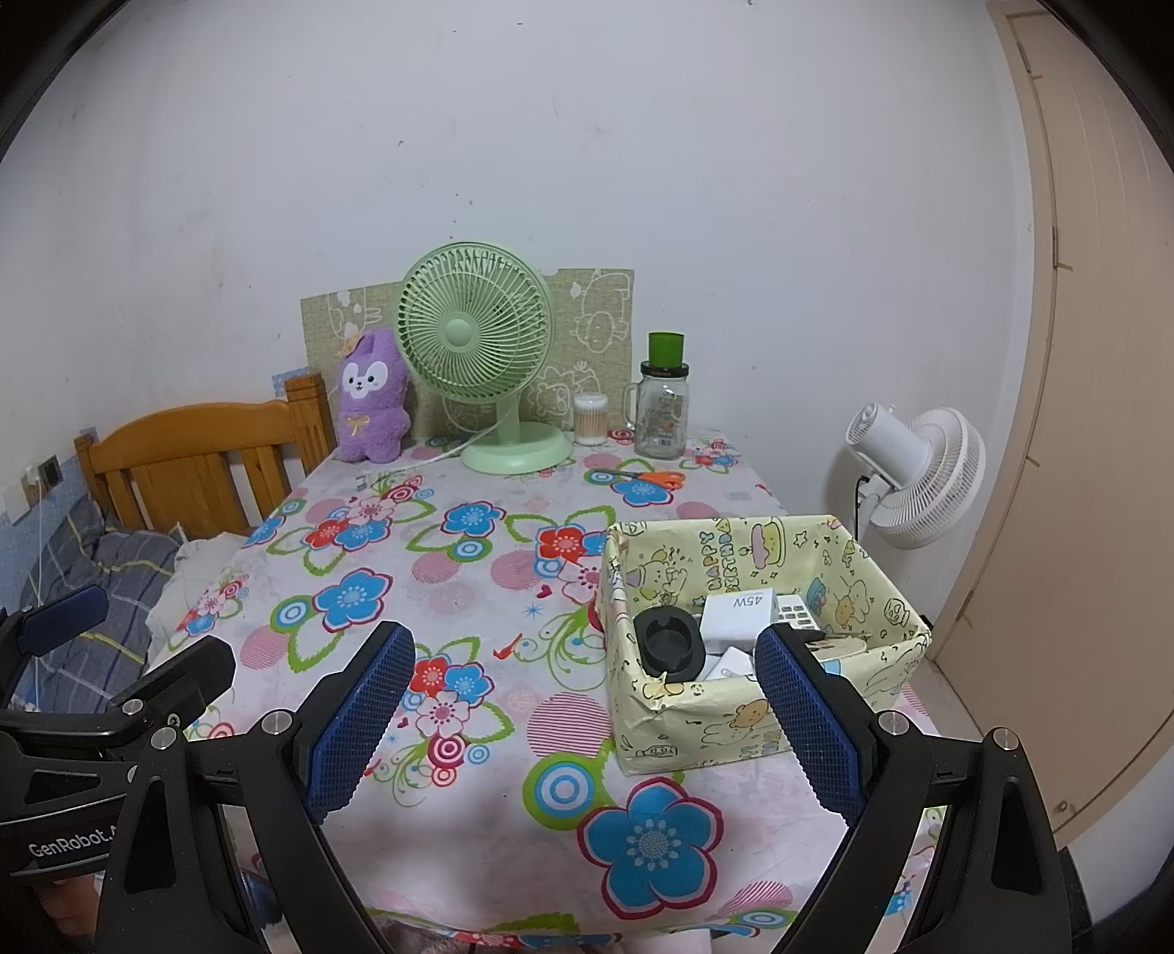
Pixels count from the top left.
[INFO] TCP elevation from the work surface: 18.0 centimetres.
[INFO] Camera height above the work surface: 27.5 centimetres.
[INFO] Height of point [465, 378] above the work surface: 14.7 centimetres.
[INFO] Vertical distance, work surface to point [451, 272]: 28.4 centimetres.
